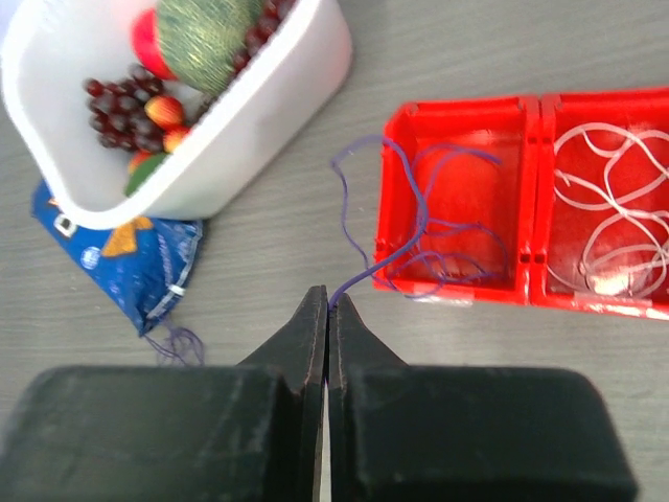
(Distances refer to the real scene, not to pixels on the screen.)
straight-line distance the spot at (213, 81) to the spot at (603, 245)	39.3 cm.
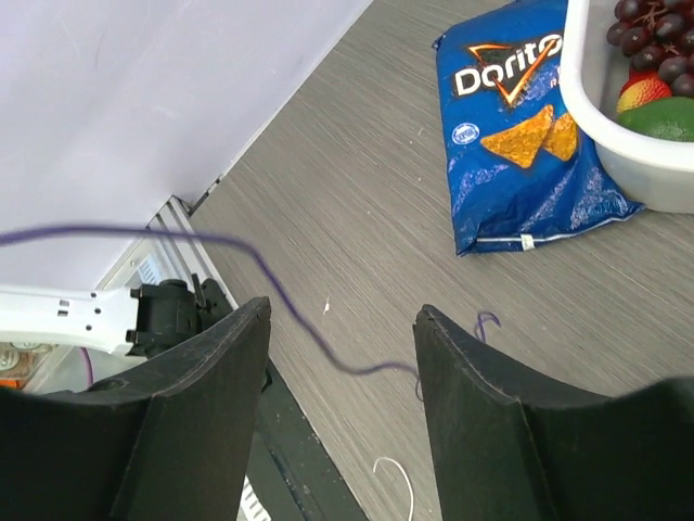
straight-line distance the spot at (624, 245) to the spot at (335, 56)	48.5 cm.
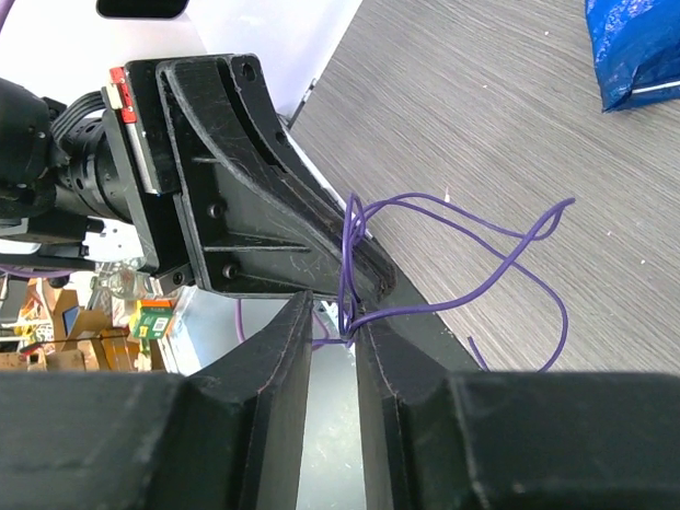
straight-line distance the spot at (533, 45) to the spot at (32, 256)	56.2 cm.
